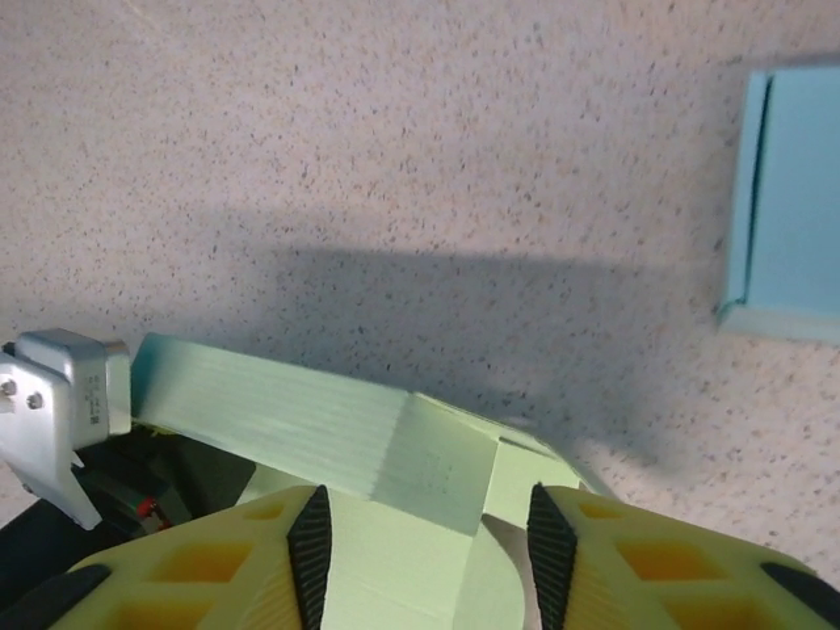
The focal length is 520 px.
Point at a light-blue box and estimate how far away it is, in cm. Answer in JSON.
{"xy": [782, 265], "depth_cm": 19.9}
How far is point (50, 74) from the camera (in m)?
0.478
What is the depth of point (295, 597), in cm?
7.4
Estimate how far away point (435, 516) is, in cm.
16.7
